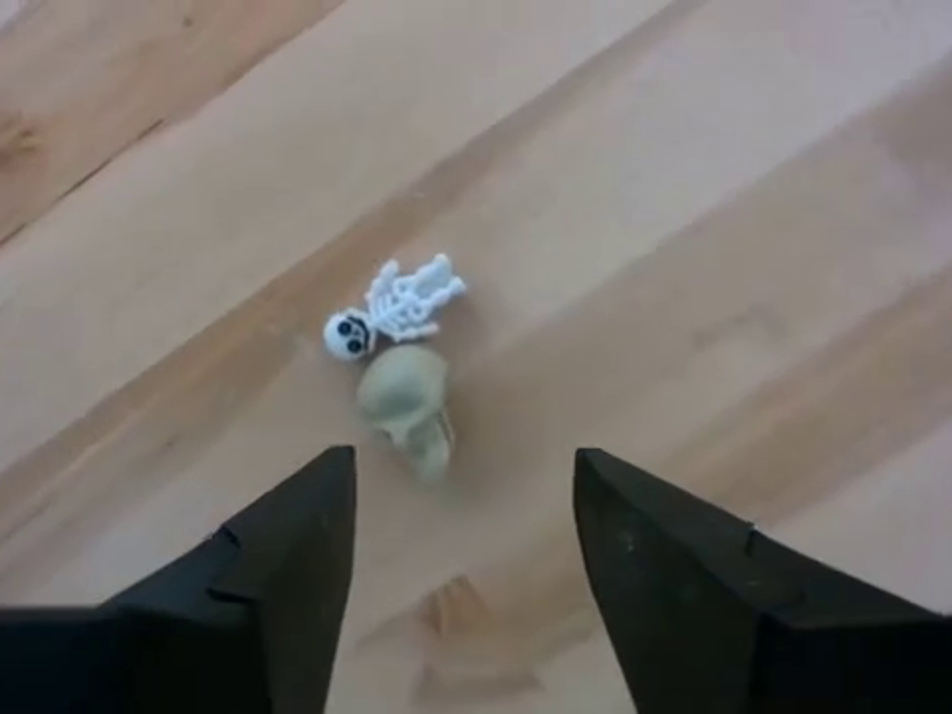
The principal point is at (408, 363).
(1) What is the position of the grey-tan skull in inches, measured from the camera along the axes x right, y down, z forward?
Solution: [0.0, 0.1, 5.9]
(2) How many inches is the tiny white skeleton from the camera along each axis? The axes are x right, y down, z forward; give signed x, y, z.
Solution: [0.0, -0.6, 5.9]
